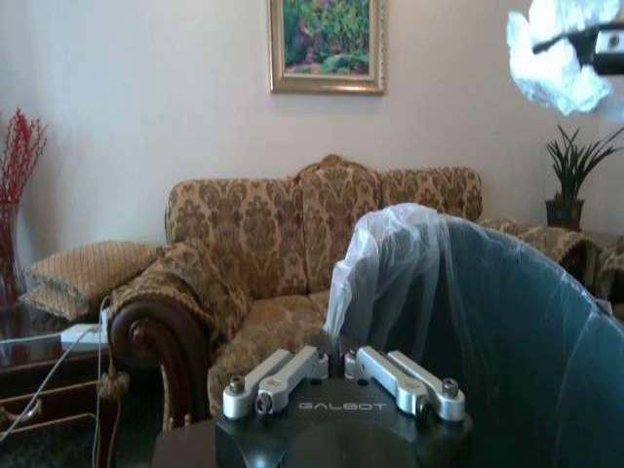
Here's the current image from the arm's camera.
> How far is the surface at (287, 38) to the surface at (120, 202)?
approximately 1.32 meters
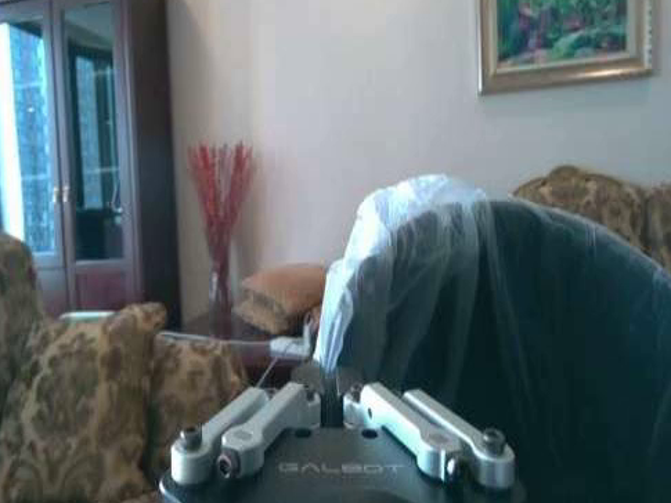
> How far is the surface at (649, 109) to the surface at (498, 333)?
approximately 2.67 meters
